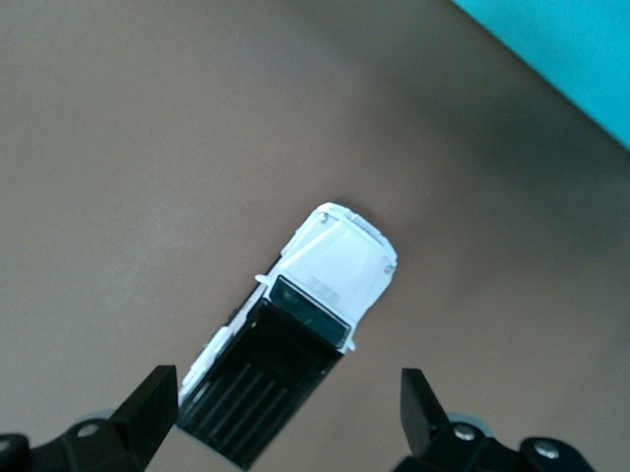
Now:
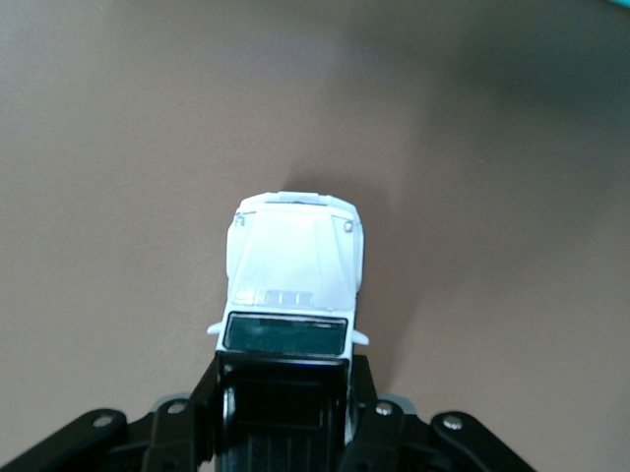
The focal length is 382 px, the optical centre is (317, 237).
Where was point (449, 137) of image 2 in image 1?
[406, 165]
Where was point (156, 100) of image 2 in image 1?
[155, 53]
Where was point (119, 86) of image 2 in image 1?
[124, 28]
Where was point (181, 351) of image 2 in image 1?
[117, 289]
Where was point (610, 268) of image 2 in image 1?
[504, 312]
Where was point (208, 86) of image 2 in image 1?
[208, 55]
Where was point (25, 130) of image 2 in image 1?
[16, 38]
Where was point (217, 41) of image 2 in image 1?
[227, 17]
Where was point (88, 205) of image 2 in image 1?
[62, 129]
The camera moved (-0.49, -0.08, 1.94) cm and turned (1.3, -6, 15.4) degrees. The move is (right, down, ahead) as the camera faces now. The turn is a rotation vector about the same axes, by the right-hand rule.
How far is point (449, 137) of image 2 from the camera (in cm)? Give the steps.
Same point in image 1: (406, 165)
Lens distortion: small
Without the rotation = (406, 165) rotated by (-1.3, 6, -15.4) degrees = (426, 145)
Disparity in x = 426 - 449 = -23 px
Pixels from centre = 426 - 317 = 109 px
Depth = (focal length × move right - pixels from centre × move ahead) / disparity = (382 × (-0.49) - 109 × 1.94) / (-23) = (-187.18 - 211.46) / (-23) = -398.64 / (-23) = 17.3 cm
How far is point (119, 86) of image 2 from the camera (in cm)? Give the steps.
Same point in image 1: (124, 28)
Lens distortion: small
Without the rotation = (124, 28) rotated by (-1.3, 6, -15.4) degrees = (130, 99)
Disparity in y = 99 - 86 = 13 px
Pixels from centre = 99 - 237 = -138 px
Depth = (focal length × move down - pixels from centre × move ahead) / disparity = (382 × (-0.08) - (-138) × 1.94) / 13 = (-30.56 - (-267.72)) / 13 = 237.16 / 13 = 18.2 cm
